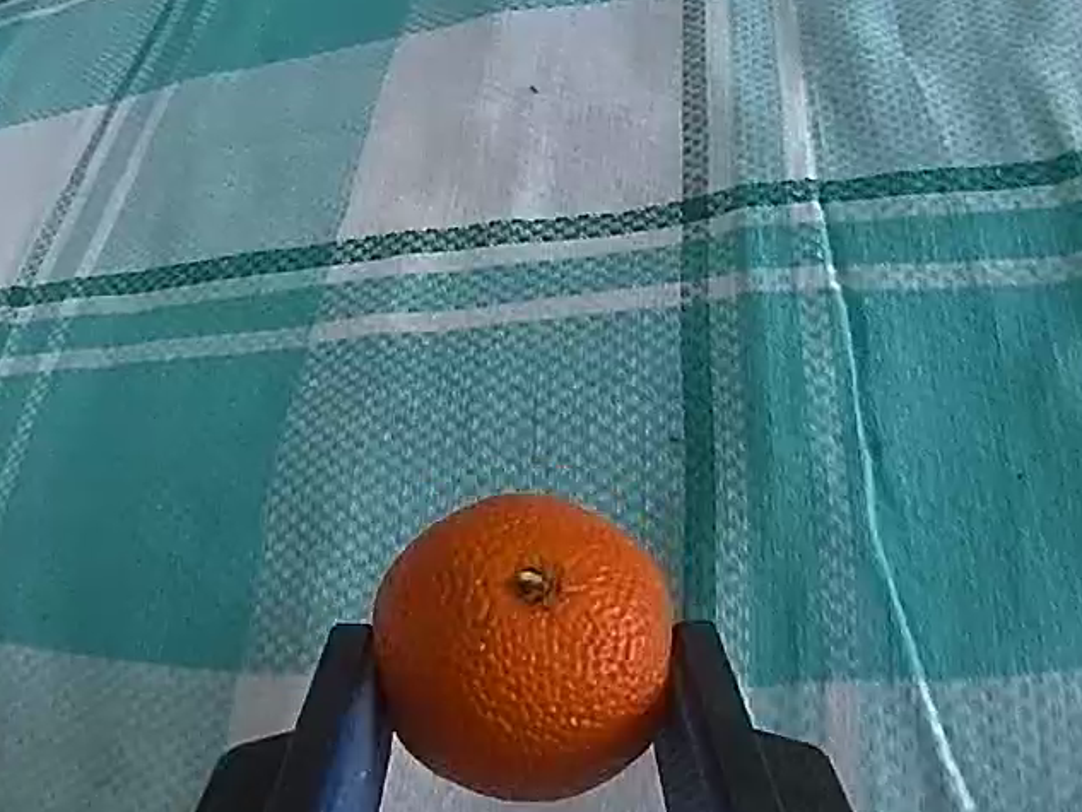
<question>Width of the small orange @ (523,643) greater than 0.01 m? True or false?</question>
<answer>true</answer>
